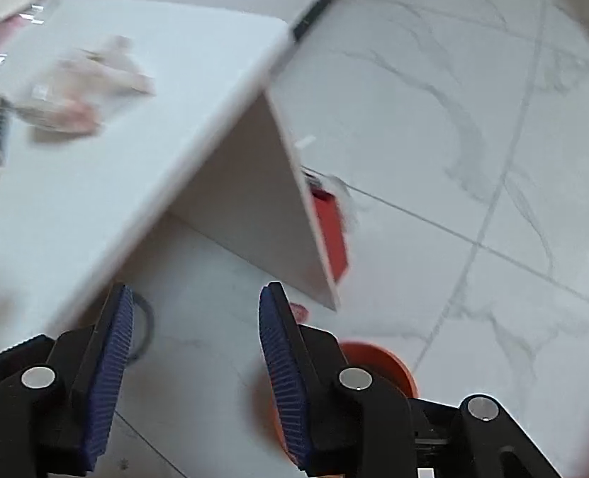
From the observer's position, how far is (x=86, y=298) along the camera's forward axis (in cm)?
26.8

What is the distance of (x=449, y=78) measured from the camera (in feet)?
3.95

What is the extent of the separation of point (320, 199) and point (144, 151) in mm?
487

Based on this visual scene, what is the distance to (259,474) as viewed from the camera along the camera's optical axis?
831mm

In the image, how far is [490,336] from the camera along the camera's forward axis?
0.87 metres

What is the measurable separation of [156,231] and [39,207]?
0.88m

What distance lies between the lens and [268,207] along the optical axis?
25.52 inches

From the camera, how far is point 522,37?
1.22m

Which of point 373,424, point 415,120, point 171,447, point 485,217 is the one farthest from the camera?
point 415,120

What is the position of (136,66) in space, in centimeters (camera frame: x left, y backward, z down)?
(12.9, -32.9, -14.5)

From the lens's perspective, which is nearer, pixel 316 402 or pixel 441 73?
pixel 316 402

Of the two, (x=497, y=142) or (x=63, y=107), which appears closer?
(x=63, y=107)

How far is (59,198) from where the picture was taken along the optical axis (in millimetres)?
301

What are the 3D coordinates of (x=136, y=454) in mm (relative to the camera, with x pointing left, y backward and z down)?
(334, -883, 513)

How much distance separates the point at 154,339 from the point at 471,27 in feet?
4.51

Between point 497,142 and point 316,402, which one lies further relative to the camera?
point 497,142

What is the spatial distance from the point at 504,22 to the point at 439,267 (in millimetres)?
939

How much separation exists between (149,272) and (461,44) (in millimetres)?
1189

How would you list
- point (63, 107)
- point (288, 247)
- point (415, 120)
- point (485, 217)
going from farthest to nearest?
point (415, 120)
point (485, 217)
point (288, 247)
point (63, 107)

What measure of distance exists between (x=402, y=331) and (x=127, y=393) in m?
0.65

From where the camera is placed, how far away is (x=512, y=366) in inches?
32.71

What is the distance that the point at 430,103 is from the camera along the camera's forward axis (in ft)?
3.86

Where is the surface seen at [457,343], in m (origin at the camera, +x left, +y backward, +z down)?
(-0.359, -0.884, 0.227)
